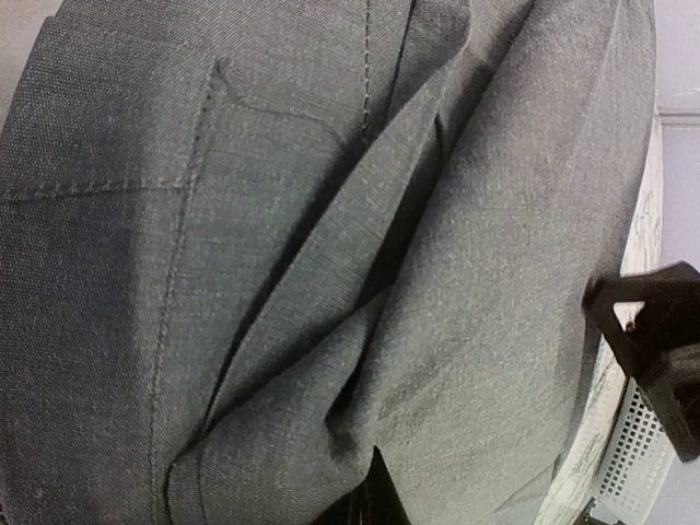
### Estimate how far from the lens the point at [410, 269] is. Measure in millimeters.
about 77 millimeters

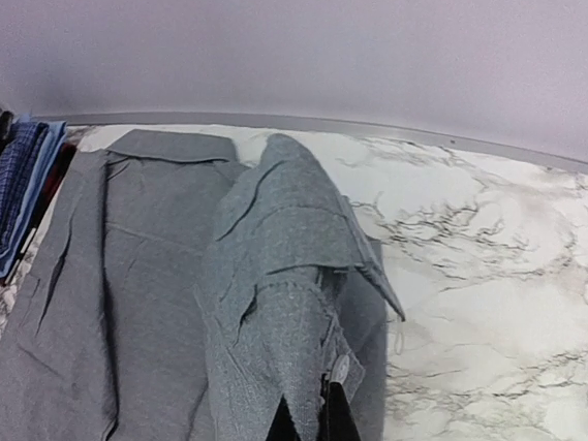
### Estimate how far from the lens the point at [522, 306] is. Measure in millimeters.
about 242 millimeters

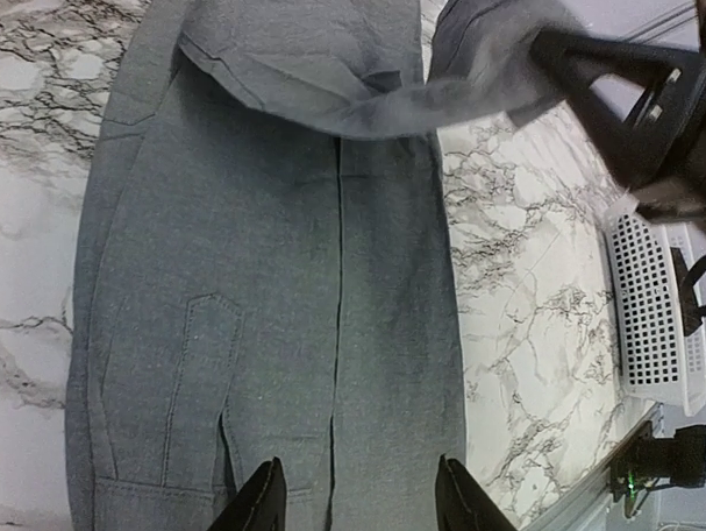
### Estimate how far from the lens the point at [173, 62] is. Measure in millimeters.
about 204 millimeters

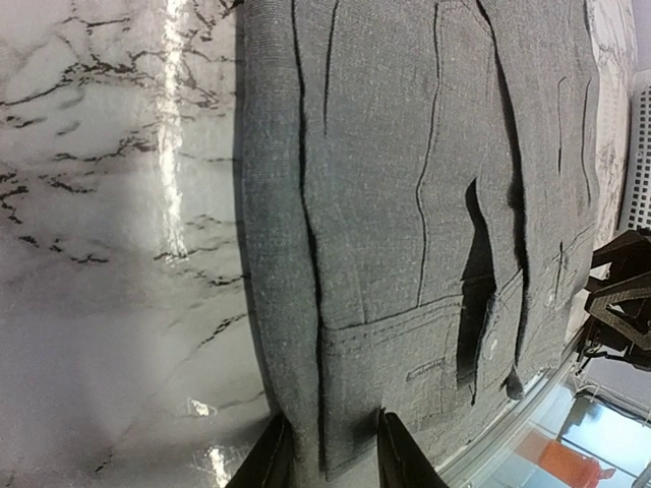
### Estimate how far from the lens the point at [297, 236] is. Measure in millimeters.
about 73 millimeters

